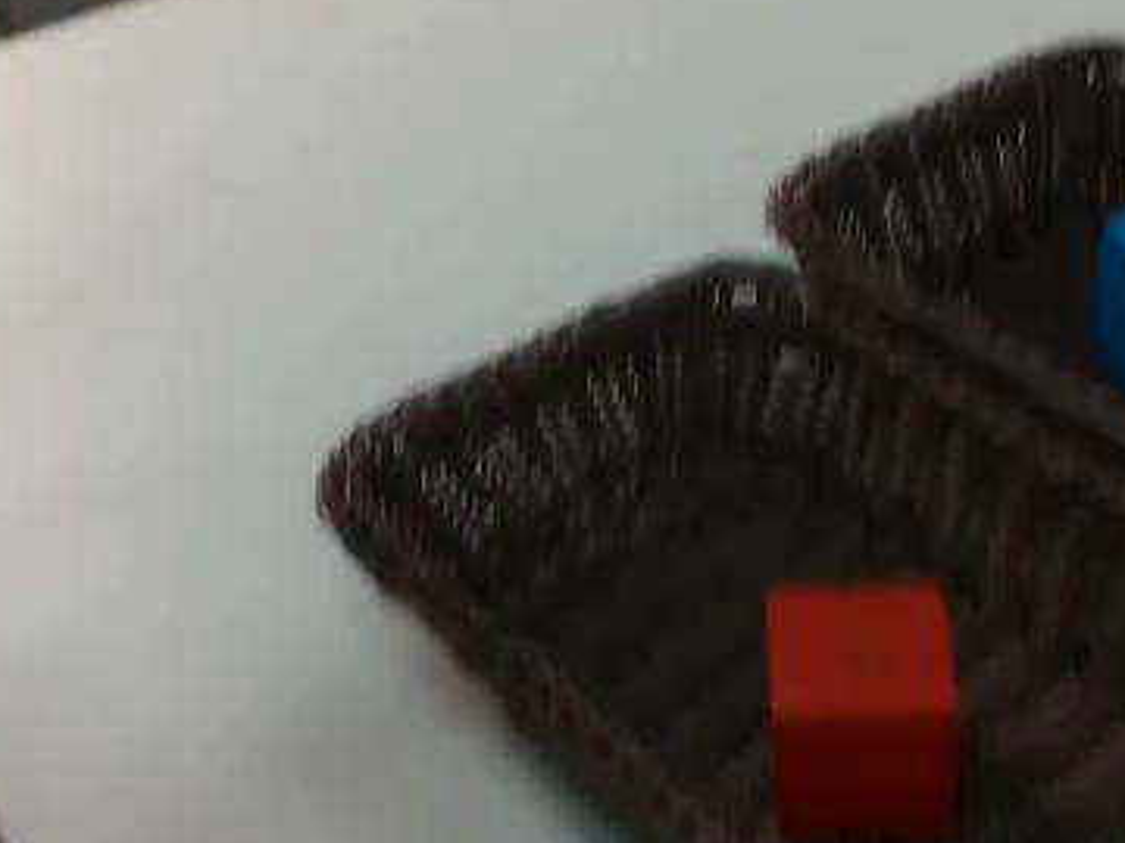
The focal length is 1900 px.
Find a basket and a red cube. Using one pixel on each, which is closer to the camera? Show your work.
Basket: at (592, 504), depth ≈ 63.0 cm
Red cube: at (864, 666), depth ≈ 50.3 cm
Comparison: 50.3 < 63.0
Closer: red cube
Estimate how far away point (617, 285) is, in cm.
74.9
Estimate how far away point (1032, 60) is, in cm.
72.1
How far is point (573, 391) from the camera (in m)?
0.623
